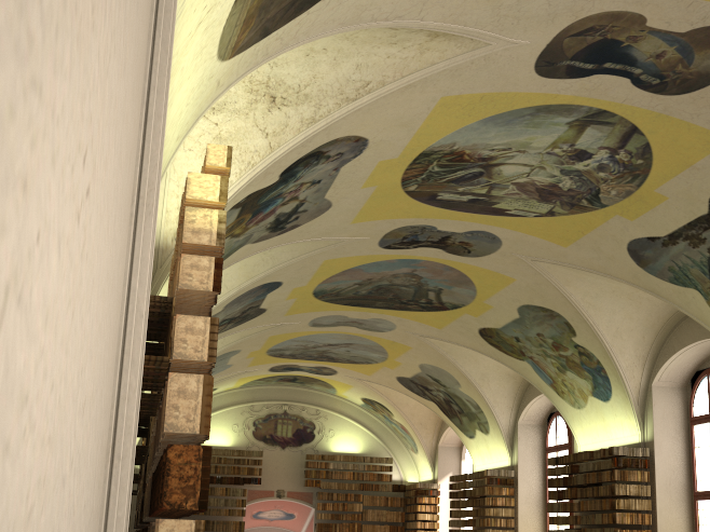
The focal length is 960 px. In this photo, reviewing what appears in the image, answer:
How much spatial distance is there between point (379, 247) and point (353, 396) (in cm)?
1837

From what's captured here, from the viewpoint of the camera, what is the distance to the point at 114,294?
9.64ft

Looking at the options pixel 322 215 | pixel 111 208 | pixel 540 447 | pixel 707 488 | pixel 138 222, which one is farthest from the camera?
pixel 540 447

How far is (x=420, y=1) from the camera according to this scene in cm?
940

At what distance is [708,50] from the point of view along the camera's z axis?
1143 cm

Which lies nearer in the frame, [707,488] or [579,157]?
[579,157]

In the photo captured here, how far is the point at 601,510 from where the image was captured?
21.6 m

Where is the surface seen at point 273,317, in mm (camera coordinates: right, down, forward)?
(-2072, 1326, 24439)

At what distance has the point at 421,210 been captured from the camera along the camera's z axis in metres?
17.3

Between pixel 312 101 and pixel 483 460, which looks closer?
pixel 312 101

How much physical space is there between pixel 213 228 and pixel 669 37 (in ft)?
21.1

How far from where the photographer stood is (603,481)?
69.1ft

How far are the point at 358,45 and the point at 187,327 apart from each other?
4.53 metres

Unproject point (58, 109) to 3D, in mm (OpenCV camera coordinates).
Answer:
(-290, -153, 954)

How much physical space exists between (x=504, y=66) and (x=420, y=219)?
622 cm

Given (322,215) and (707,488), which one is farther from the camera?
(707,488)

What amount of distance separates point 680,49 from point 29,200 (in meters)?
11.8

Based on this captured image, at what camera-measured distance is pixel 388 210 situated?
17.0 m

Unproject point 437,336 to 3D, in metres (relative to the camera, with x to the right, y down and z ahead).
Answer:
(2.27, 1.93, 26.13)

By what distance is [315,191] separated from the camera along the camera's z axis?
14.5 meters

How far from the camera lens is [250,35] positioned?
24.1ft

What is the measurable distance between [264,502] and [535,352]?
1648 centimetres

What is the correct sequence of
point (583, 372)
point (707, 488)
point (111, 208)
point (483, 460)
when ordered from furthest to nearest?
point (483, 460) → point (583, 372) → point (707, 488) → point (111, 208)
